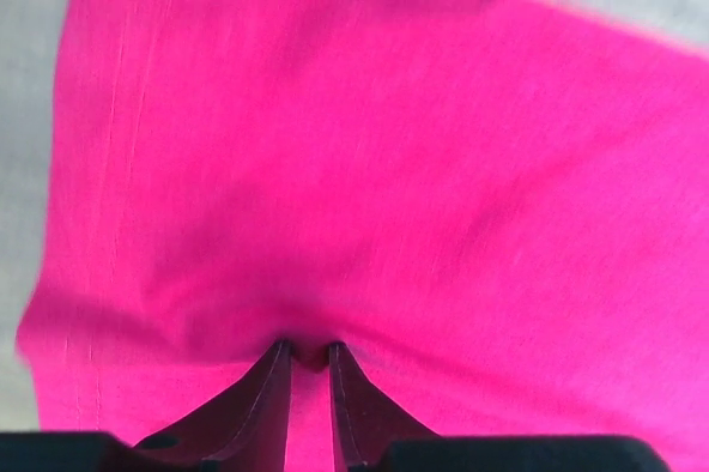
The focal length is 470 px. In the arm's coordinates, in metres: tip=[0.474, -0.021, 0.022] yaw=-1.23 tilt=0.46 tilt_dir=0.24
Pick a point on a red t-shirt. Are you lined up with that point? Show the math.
Red t-shirt: pixel (423, 180)
Where the gripper would land: (308, 351)
Gap right in the picture ≈ 0.033 m
Gap up in the picture ≈ 0.054 m
Picture right, in the arm's axes = (cos(yaw), sin(yaw)) = (cos(-1.23), sin(-1.23)) = (0.334, -0.942)
Picture up, in the arm's axes = (-sin(yaw), cos(yaw)) = (0.942, 0.334)
Move = gap right * picture right + gap up * picture up = 0.033 * (0.334, -0.942) + 0.054 * (0.942, 0.334) = (0.062, -0.013) m
Target = tip + move = (0.474, -0.021) + (0.062, -0.013) = (0.536, -0.034) m
Length of the move = sqrt(0.062^2 + (-0.013)^2) = 0.063 m
Lined up (within 0.02 m)? 0.063 >= 0.02, so no
